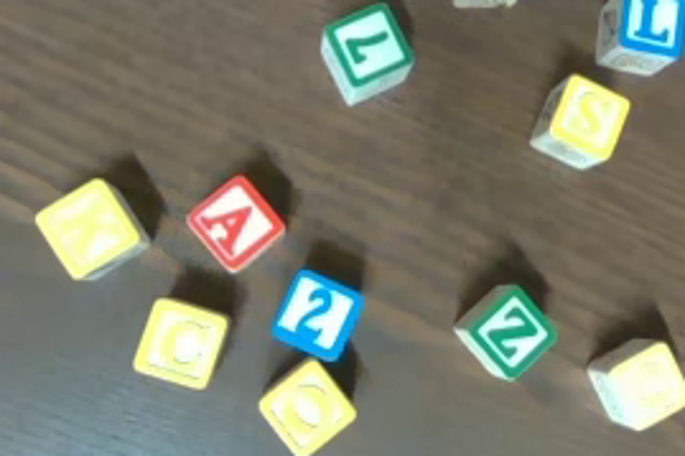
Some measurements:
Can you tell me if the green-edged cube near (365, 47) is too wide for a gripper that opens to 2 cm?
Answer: Yes.
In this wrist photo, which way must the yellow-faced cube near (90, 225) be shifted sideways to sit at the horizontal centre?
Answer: Right.
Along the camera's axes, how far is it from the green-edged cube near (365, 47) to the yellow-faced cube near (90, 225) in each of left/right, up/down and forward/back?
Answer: Left by 10.7 cm; down by 7.6 cm; back by 2.4 cm.
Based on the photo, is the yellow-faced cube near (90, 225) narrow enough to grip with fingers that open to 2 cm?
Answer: No.
